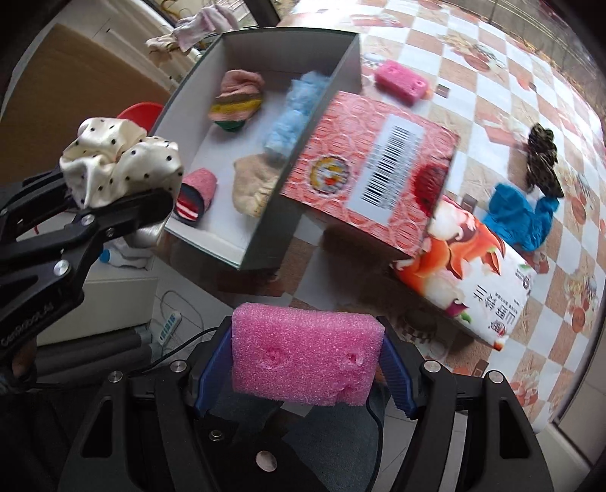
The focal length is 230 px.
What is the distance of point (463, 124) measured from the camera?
22.3cm

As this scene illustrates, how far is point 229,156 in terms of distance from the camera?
0.29 metres

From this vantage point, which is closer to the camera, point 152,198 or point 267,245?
point 152,198

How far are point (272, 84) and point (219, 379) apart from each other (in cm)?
37.7

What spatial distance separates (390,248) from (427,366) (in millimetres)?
64

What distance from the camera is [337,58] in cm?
21.7

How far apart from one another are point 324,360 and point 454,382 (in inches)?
2.24

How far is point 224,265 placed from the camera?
11.38 inches

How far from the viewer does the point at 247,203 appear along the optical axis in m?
0.24

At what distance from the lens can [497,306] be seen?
158 millimetres

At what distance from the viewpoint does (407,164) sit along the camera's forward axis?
104 millimetres

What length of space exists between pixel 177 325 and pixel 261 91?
41.31 inches

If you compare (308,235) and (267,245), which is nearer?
(267,245)

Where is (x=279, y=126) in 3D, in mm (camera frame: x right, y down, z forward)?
(-28, -143, 224)

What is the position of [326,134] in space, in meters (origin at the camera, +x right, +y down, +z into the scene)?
(0.011, -0.068, 0.115)

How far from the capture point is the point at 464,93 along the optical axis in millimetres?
218

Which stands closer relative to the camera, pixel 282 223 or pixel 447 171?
pixel 447 171

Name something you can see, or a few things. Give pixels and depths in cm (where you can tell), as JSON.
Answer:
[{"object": "beige sock", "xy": [252, 185], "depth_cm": 24.8}, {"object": "blue cloth", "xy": [519, 215]}, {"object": "pink foam sponge", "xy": [303, 359], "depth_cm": 9.8}, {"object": "snack bag", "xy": [473, 272], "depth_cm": 16.6}]
